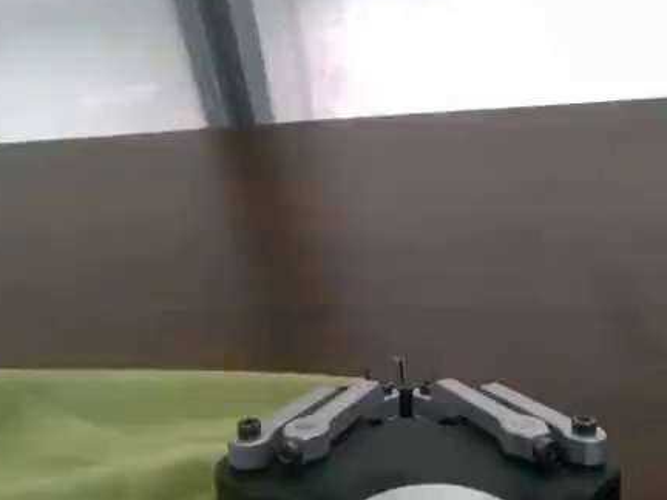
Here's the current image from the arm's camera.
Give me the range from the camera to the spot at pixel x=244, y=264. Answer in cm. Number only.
37.4
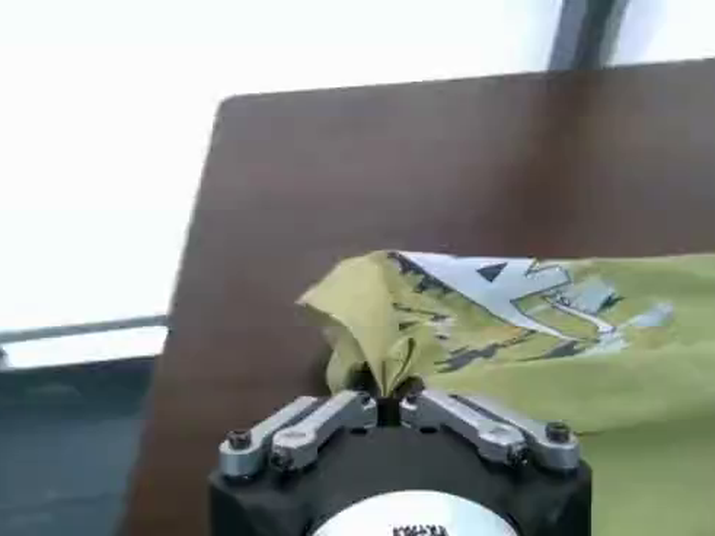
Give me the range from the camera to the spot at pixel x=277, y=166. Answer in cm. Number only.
46.9
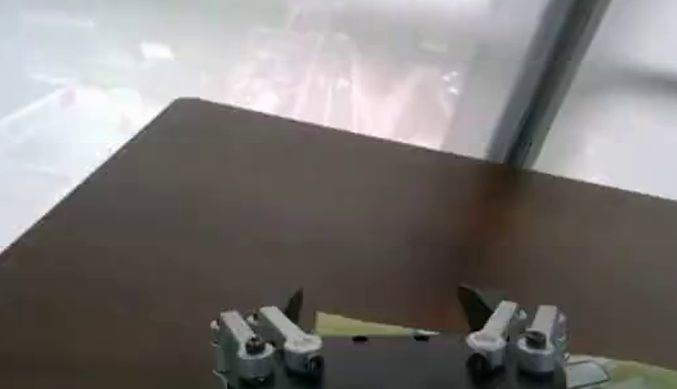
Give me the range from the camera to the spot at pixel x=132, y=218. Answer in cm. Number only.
37.1
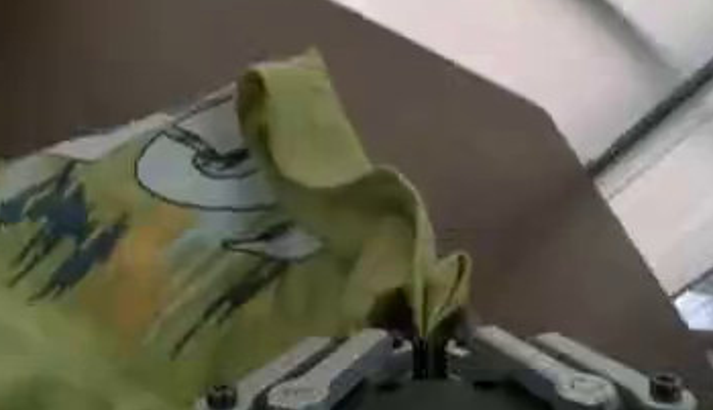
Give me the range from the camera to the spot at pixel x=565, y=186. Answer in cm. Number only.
77.6
